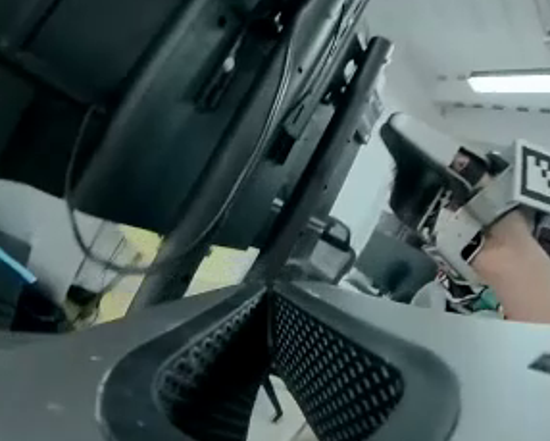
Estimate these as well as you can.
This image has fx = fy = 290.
Between the point at (33, 97) and the point at (79, 210), the object deeper in the scene is the point at (79, 210).
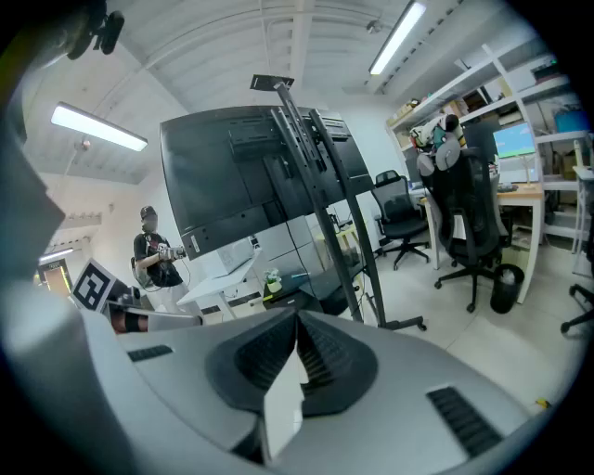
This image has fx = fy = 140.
Between the point at (326, 175) and the point at (250, 228), the object deeper in the scene is the point at (326, 175).
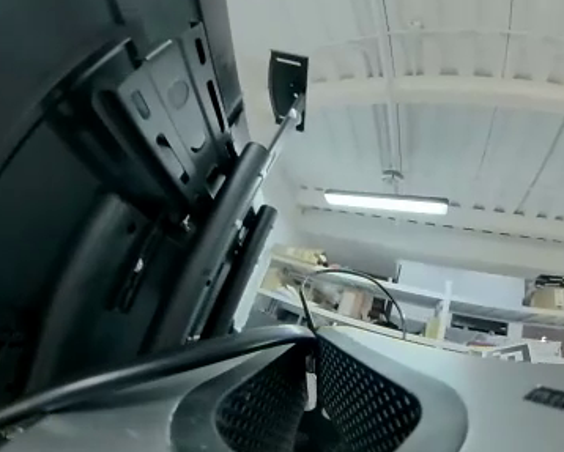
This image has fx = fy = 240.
Between the screen stand seen at (222, 221) and the point at (478, 232), the object deeper in the scene is the point at (478, 232).
